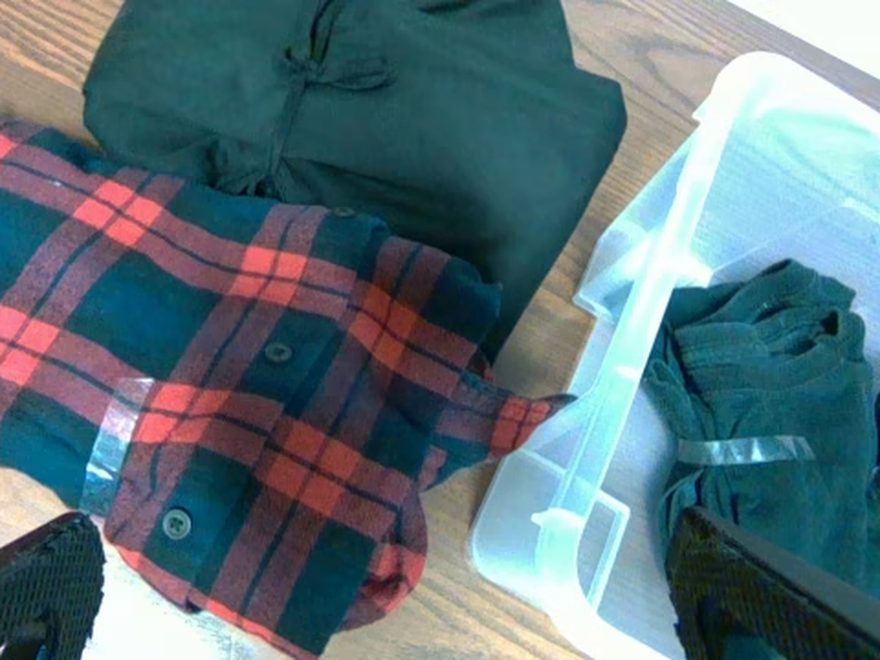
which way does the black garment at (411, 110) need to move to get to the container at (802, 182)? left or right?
Right
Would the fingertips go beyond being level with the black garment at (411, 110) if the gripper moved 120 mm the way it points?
No
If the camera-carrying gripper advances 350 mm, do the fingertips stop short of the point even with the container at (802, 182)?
No
